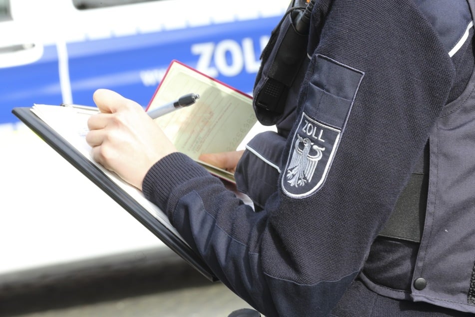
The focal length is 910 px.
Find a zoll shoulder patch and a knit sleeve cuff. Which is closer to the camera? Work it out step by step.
Zoll shoulder patch: pixel (320, 126), depth ≈ 95.5 cm
Knit sleeve cuff: pixel (170, 177), depth ≈ 106.2 cm
Depths: 95.5 < 106.2
Answer: zoll shoulder patch
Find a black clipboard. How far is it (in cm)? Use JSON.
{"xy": [112, 189], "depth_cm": 105.0}
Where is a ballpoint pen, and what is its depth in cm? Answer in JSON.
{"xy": [173, 105], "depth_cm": 118.1}
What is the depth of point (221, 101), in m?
1.249
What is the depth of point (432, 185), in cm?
98.9
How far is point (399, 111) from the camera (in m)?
0.942
